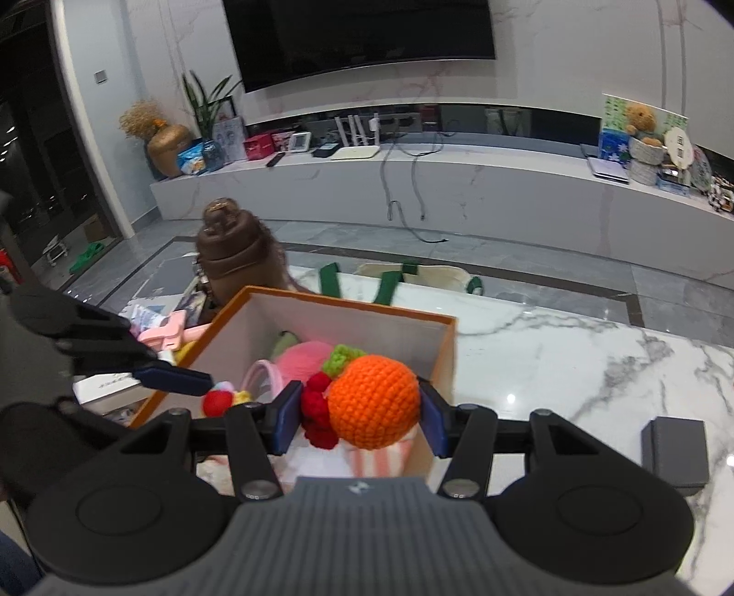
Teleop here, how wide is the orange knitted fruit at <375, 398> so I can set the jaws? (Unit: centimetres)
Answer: 3.4 cm
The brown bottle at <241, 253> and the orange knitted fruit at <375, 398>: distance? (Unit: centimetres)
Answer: 35.7 cm
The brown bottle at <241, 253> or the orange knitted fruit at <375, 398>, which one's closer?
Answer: The orange knitted fruit
